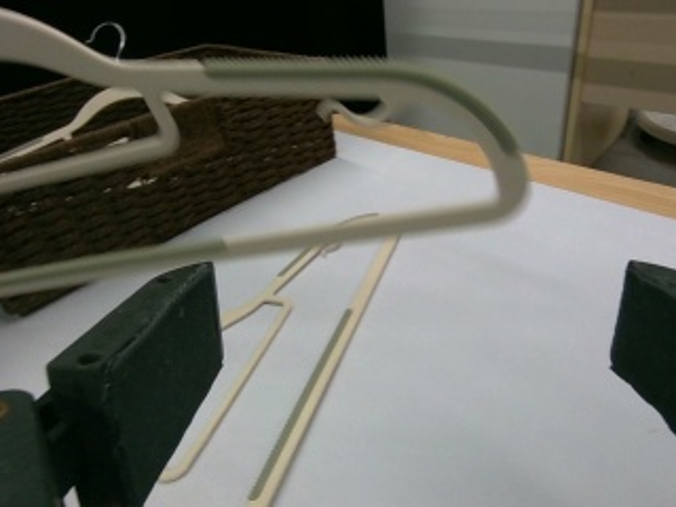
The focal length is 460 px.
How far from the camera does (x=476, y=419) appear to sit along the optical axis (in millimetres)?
259

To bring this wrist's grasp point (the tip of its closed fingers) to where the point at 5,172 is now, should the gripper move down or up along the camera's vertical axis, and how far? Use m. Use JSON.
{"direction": "up", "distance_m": 0.068}

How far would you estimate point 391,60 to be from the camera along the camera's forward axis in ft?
5.447

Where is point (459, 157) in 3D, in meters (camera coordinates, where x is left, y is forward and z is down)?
(-0.153, 0.566, -0.121)

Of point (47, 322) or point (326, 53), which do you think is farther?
point (326, 53)

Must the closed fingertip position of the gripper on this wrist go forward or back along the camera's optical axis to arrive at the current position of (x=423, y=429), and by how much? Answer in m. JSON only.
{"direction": "forward", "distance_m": 0.149}

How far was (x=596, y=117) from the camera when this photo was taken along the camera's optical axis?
1.511 m

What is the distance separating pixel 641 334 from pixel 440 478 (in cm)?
18.2

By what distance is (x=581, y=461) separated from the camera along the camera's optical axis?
229 mm

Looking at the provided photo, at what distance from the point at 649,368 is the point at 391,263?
1.005ft

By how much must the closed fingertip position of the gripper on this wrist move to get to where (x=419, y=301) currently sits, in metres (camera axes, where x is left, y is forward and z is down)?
(-0.045, 0.236, 0.030)

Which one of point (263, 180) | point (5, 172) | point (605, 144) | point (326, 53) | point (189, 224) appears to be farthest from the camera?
point (605, 144)

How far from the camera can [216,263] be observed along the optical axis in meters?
0.430

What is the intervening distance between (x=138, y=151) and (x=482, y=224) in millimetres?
310

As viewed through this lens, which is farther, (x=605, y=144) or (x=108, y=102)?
(x=605, y=144)

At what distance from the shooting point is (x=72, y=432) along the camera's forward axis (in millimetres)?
63

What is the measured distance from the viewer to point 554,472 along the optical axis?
227mm

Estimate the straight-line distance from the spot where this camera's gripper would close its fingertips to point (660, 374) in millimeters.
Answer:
55

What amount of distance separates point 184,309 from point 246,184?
17.27 inches

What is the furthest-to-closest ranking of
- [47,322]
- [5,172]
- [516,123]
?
[516,123]
[47,322]
[5,172]

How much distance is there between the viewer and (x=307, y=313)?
357mm

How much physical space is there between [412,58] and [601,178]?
1284mm

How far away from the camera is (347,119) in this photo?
2.342ft

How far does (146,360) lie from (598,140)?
1870 mm

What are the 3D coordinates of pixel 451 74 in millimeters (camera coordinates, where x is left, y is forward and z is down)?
(-391, 1550, -615)

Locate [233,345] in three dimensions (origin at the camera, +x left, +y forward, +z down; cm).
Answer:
(7.5, 34.3, 6.7)
